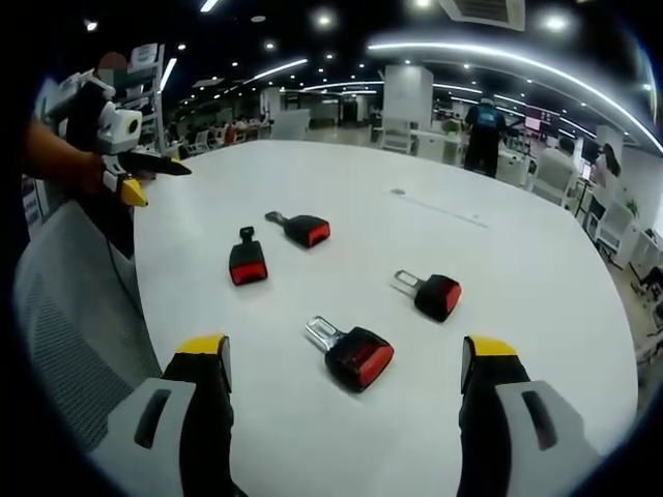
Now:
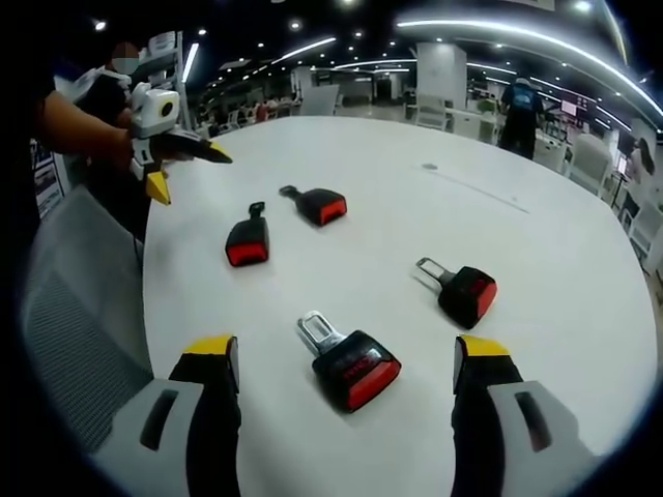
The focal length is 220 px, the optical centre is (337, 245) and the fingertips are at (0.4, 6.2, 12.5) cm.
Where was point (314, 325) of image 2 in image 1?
[318, 327]
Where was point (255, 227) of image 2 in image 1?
[252, 249]
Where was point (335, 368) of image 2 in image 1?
[344, 356]
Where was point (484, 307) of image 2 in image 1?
[451, 304]
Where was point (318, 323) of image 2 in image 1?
[322, 325]
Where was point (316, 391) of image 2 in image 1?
[328, 379]
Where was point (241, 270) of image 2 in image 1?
[244, 288]
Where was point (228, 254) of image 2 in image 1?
[231, 274]
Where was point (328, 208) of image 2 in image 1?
[315, 232]
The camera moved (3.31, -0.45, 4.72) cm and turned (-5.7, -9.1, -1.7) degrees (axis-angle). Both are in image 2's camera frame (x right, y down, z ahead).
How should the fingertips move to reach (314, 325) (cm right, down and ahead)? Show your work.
Same point in image 1: (318, 327)
Lens distortion: small
Without the rotation = (318, 327) rotated by (5.7, 9.1, 1.7) degrees = (351, 303)
Parallax in x = 351 - 314 = 37 px
Pixels from centre = 351 - 337 = 14 px
Depth = (focal length * move right - pixels from centre * move ahead) / parallax = (220 * 3.31 - 14 * 4.72) / 37 = (728.2 - 66.08) / 37 = 662.12 / 37 = 17.9 cm
Right of the camera ≈ -2.0 cm
Down from the camera ≈ 6.9 cm
From the fingertips = (right, down, depth) - fingertips = (-2.0, 6.9, 17.9) - (0.4, 6.2, 12.5) = (-2.4, 0.7, 5.4) cm
If I closed now, would that point be between the fingertips? no
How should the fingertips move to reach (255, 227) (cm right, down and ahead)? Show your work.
Same point in image 1: (252, 249)
Lens distortion: small
Without the rotation = (252, 249) rotated by (5.7, 9.1, 1.7) degrees = (290, 225)
Parallax in x = 290 - 255 = 35 px
Pixels from centre = 290 - 337 = -47 px
Depth = (focal length * move right - pixels from centre * move ahead) / parallax = (220 * 3.31 - (-47) * 4.72) / 35 = (728.2 - (-221.84)) / 35 = 950.04 / 35 = 27.1 cm
Right of the camera ≈ -10.7 cm
Down from the camera ≈ -2.4 cm
From the fingertips = (right, down, depth) - fingertips = (-10.7, -2.4, 27.1) - (0.4, 6.2, 12.5) = (-11.1, -8.6, 14.6) cm
If I closed now, would that point be between the fingertips? no
